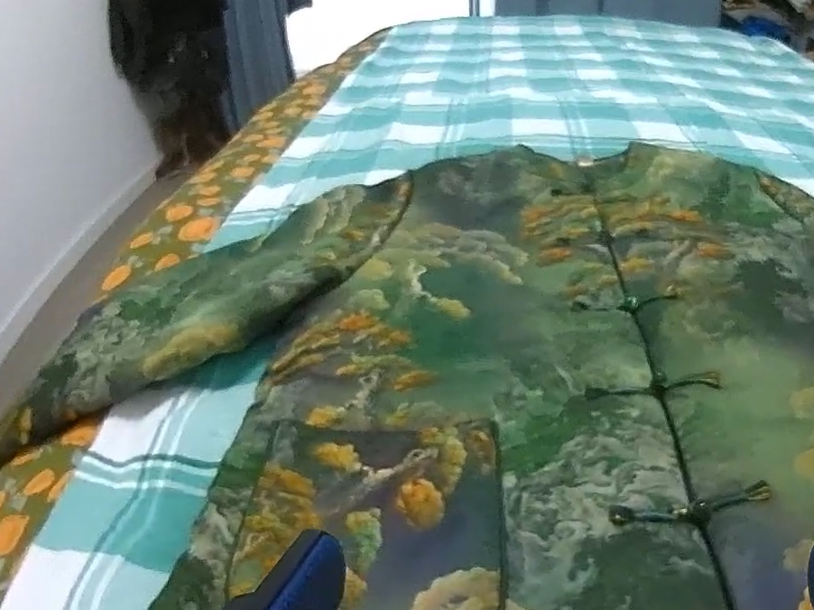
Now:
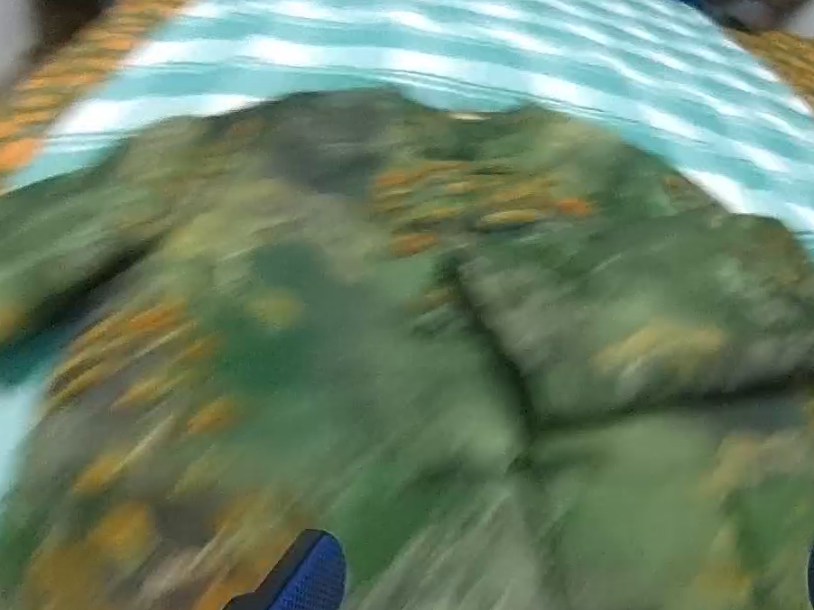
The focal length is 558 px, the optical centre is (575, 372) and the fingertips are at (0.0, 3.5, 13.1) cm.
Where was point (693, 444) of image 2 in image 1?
[798, 366]
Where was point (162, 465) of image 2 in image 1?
[369, 411]
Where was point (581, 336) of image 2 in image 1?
[700, 303]
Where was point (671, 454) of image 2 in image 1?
[780, 373]
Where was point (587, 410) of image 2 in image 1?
[710, 349]
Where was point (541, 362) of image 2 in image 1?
[669, 322]
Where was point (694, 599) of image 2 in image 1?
[802, 469]
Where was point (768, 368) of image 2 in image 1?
out of view
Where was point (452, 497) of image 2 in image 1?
[603, 410]
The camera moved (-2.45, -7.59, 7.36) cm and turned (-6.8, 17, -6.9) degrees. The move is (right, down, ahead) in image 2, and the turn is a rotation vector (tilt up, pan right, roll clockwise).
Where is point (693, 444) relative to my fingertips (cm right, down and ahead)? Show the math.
Same point in image 1: (798, 366)
Lens distortion: small
Corrected for the turn = (798, 366) rotated by (6.8, -17, 6.9) degrees = (626, 317)
Disparity in y = 317 - 444 = -127 px
Pixels from centre = 317 - 372 = -55 px
Depth = (focal length * move down - pixels from centre * move ahead) / disparity = (558 * (-7.59) - (-55) * 7.36) / (-127) = (-4235.22 - (-404.8)) / (-127) = -3830.42 / (-127) = 30.2 cm
Right of the camera ~ 6.5 cm
Down from the camera ~ 4.0 cm
Offset = (right, down, depth) - fingertips = (6.5, 4.0, 30.2) - (0.0, 3.5, 13.1) = (6.5, 0.5, 17.1) cm
Would the fingertips close on that exact spot? no
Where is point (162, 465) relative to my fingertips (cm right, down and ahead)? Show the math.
Same point in image 1: (369, 411)
Lens distortion: too large to triangulate
Depth by eye ~ 19.9 cm
Right of the camera ~ -18.7 cm
Down from the camera ~ 4.2 cm
Offset = (right, down, depth) - fingertips = (-18.7, 4.2, 19.9) - (0.0, 3.5, 13.1) = (-18.7, 0.7, 6.8) cm
Would the fingertips close on that exact spot? no
